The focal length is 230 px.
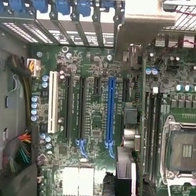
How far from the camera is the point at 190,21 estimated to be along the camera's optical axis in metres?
0.253

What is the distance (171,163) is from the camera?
31.8 cm

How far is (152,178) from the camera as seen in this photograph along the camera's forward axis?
1.049ft

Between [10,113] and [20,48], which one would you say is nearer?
[10,113]

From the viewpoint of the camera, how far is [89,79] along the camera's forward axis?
32.9cm

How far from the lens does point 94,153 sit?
0.327 metres

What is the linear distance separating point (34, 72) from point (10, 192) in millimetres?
154

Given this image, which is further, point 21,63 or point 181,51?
point 181,51

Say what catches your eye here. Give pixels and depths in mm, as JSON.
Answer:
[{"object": "CPU socket", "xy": [187, 147], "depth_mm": 318}, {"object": "gpu", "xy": [126, 193], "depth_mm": 121}]

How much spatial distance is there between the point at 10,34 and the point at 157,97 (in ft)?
0.675

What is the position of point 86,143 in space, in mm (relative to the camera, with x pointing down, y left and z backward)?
(67, 16, -328)

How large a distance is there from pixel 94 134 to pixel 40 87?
4.01 inches

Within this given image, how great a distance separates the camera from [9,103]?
0.285 metres

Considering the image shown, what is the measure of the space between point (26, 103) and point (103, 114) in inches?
4.40

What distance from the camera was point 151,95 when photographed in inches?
12.58

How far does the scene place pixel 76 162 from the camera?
12.93 inches

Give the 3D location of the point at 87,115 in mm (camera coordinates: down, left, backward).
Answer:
(26, 15, -329)
